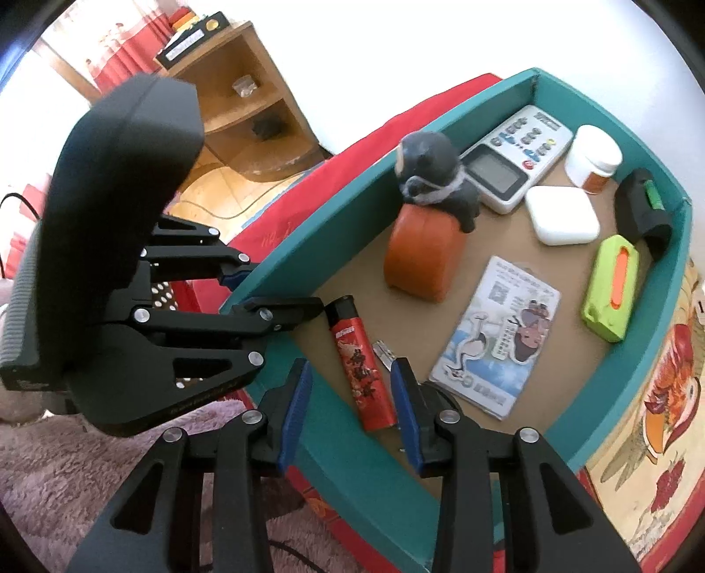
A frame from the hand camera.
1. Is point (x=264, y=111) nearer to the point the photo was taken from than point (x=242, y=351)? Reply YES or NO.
NO
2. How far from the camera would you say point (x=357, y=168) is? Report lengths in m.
roughly 0.207 m
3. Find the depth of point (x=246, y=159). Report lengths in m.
roughly 1.211 m
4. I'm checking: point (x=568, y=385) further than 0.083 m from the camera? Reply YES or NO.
YES
